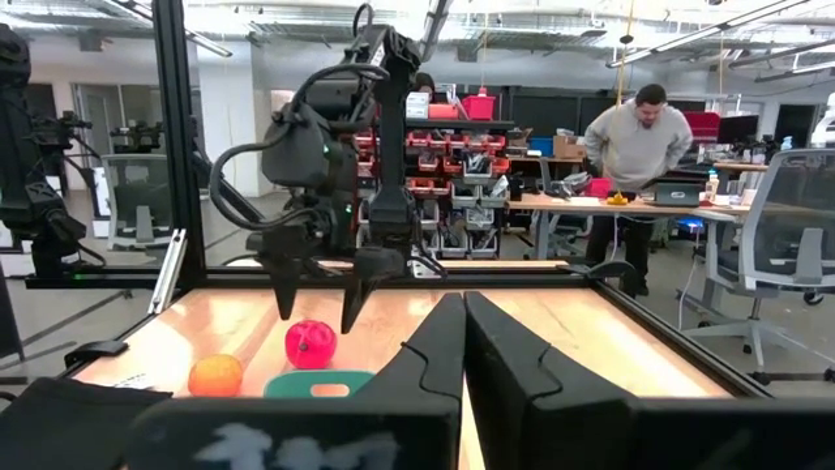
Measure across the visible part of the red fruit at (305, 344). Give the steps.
Physical size ≈ 5.8 cm
Opposite edges: (285, 344), (335, 344)
Apparent size = 335 - 285 = 50 px
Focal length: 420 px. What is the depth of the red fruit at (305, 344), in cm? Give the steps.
Distance = focal length · physical size / apparent size = 420 · 5.8 / 50 = 48.7 cm
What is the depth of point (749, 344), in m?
2.115
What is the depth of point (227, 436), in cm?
3.5
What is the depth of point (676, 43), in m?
4.550
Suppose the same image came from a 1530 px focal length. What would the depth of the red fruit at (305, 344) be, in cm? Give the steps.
Distance = focal length · physical size / apparent size = 1530 · 5.8 / 50 = 177.5 cm
